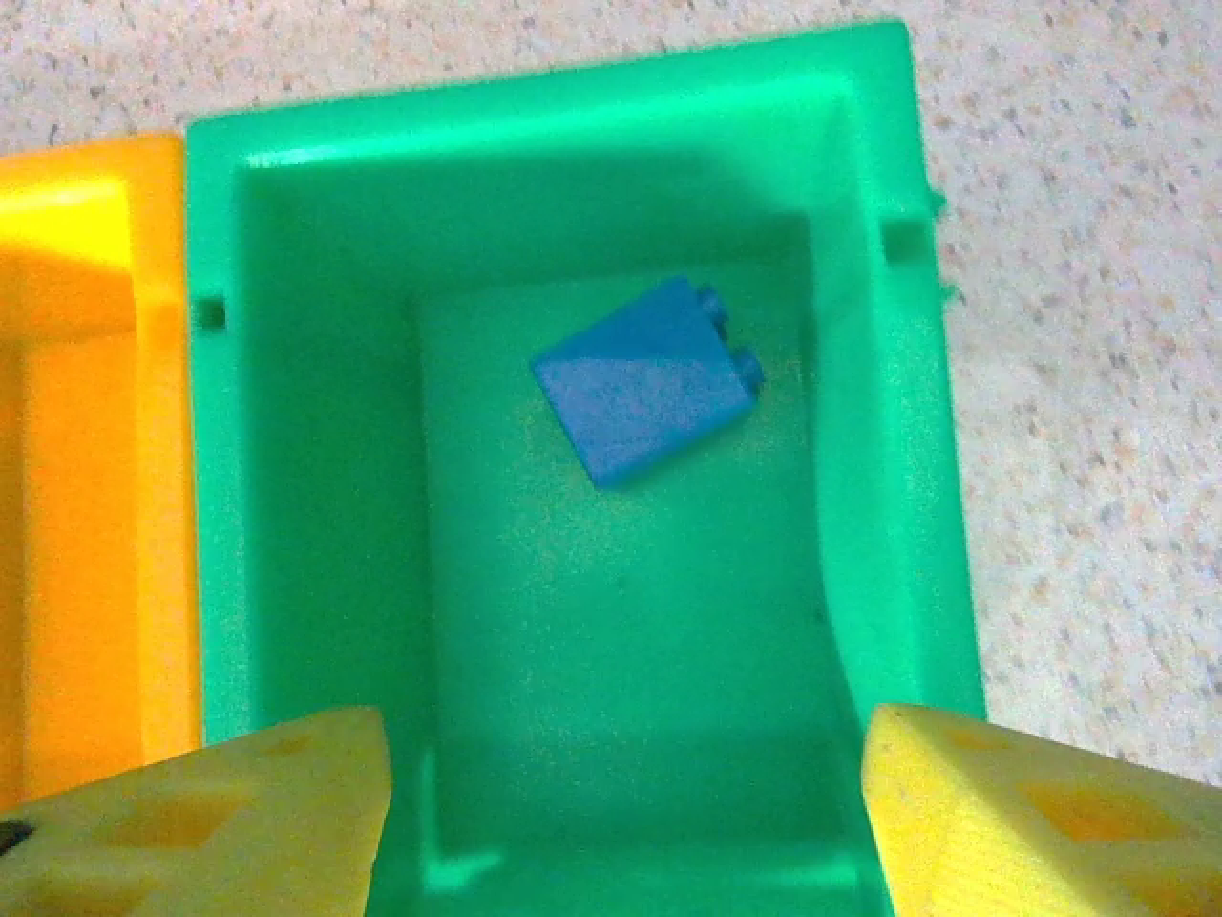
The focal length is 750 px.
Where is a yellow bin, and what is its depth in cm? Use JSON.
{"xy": [100, 631], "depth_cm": 20.4}
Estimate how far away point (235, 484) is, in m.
0.12
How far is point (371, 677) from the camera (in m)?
0.15
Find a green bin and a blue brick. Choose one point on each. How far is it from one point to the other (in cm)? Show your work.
Green bin: at (625, 682), depth ≈ 18.5 cm
Blue brick: at (642, 383), depth ≈ 16.3 cm
Gap across the image ≈ 7.2 cm
Depth gap = 18.5 - 16.3 = 2.2 cm
Straight-line distance = √(gap across the image² + depth gap²) = √(7.2² + 2.2²) = 7.5 cm
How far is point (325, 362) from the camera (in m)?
0.15
